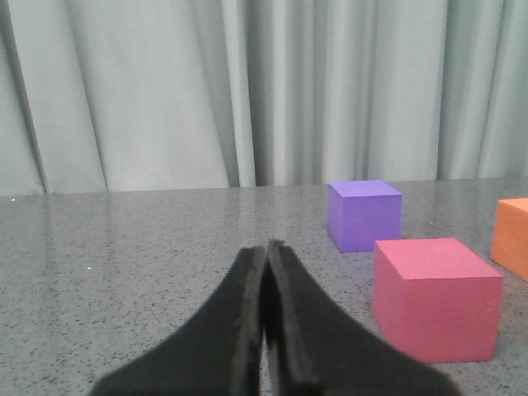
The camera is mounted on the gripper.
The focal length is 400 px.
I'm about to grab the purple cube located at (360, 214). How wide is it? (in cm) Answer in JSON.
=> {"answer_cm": 7.9}
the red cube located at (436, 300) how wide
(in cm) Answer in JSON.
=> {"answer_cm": 8.4}
